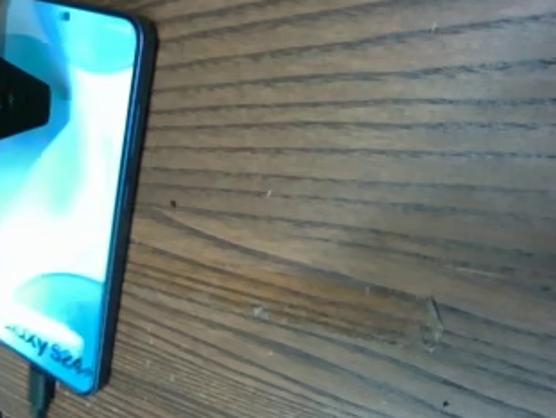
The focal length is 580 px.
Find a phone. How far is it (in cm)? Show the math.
Location: (63, 167)
Edges: (32, 363), (81, 6)
Apparent size = sqrt((81 - 32)^2 + (363 - 6)^2) = 360 px
Actual size: about 15.5 cm
Depth = focal length * actual size / apparent size = 580 * 15.5 / 360 = 25.0 cm
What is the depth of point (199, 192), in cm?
20.9
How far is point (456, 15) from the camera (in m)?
0.153
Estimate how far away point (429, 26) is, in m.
0.157
